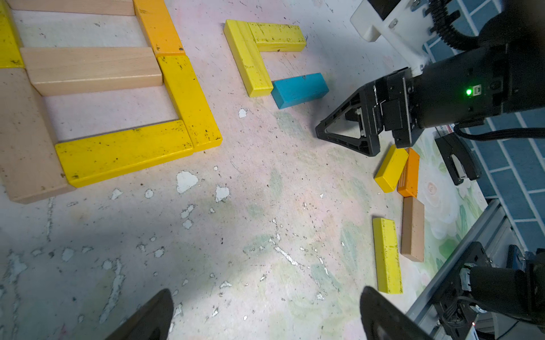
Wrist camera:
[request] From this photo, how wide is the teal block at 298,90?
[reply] Something like 3.3 centimeters.
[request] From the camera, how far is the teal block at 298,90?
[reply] Roughly 24.7 centimeters.
